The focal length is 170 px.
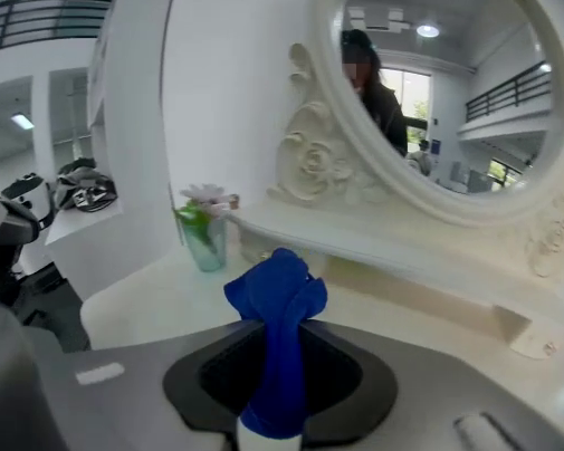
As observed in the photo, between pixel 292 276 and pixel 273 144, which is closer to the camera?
pixel 292 276

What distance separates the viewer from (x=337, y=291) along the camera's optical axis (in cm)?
25.5

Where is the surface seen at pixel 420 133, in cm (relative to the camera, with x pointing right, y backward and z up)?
(23.9, -22.6, 16.4)

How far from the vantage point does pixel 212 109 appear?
0.453m

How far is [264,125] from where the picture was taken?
0.388 meters

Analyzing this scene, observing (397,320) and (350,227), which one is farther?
(350,227)

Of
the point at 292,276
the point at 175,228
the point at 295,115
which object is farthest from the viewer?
the point at 175,228

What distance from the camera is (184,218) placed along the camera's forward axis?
0.770ft

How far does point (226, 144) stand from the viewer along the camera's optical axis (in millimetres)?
473

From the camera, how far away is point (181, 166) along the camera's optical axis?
2.096 feet

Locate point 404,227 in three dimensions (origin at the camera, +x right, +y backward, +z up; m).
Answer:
(0.218, -0.260, 0.000)

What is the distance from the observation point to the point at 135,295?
0.708ft

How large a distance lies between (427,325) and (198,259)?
1.286 feet

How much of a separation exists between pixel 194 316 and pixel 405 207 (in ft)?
1.226

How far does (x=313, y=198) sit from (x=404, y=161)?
6.89 inches

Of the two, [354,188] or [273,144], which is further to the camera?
[273,144]

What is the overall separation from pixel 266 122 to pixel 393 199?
334mm

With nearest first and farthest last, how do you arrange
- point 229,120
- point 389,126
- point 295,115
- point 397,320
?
point 397,320 < point 389,126 < point 295,115 < point 229,120

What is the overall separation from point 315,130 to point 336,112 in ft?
0.162

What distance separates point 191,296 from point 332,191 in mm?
304

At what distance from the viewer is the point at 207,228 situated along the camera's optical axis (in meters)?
0.253

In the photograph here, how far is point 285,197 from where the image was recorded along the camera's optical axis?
1.178 feet

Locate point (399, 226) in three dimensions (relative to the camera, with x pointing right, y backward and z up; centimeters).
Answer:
(20.9, -26.5, 0.1)
